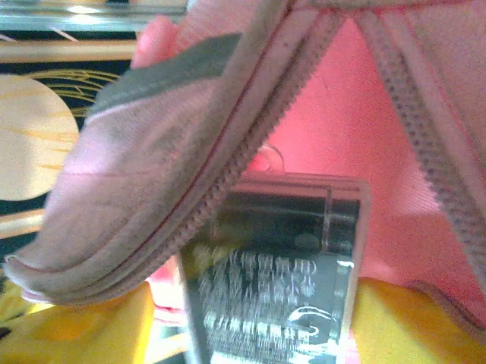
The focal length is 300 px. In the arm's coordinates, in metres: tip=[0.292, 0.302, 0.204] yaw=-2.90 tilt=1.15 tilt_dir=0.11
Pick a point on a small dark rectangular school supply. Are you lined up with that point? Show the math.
Small dark rectangular school supply: at (273, 280)
Spot straight below the gripper: (249, 295)
Error right in the image ~ 0.013 m
Error up in the image ~ 0.013 m
Image right, in the arm's axes = (cos(yaw), sin(yaw)) = (cos(-2.90), sin(-2.90)) = (-0.971, -0.239)
Image up, in the arm's axes = (-sin(yaw), cos(yaw)) = (0.239, -0.971)
Move = error right * image right + error up * image up = 0.013 * (-0.971, -0.239) + 0.013 * (0.239, -0.971) = (-0.010, -0.016) m
Target = tip + move = (0.292, 0.302) + (-0.010, -0.016) = (0.282, 0.286) m
Distance to move = sqrt((-0.010)**2 + (-0.016)**2) = 0.019 m
Lined up (within 0.02 m)? 0.019 < 0.02, so yes
